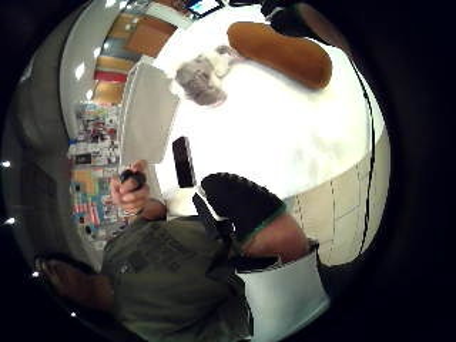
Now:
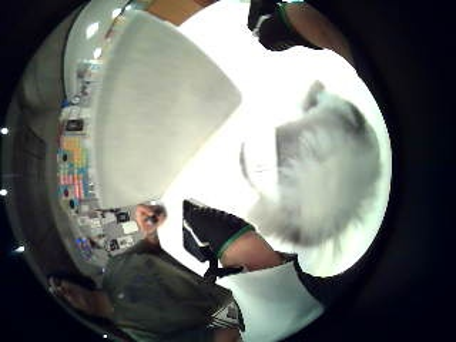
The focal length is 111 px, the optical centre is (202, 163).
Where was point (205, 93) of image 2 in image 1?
[166, 82]
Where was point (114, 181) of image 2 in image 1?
[132, 126]
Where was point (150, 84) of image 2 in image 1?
[148, 81]
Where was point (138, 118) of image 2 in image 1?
[145, 92]
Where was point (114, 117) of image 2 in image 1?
[138, 91]
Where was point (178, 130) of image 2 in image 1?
[159, 98]
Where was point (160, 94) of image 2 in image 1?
[151, 84]
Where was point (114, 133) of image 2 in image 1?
[137, 97]
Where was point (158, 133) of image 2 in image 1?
[152, 99]
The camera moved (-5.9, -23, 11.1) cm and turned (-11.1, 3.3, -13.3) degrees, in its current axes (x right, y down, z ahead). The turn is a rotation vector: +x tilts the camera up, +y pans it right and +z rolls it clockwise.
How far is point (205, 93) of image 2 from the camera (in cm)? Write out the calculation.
Same point in image 1: (166, 82)
Lens distortion: too large to triangulate
Depth by eye ≈ 9.6 cm
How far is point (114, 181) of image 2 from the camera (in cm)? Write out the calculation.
Same point in image 1: (132, 126)
Lens distortion: too large to triangulate
Depth by eye ≈ 12.8 cm
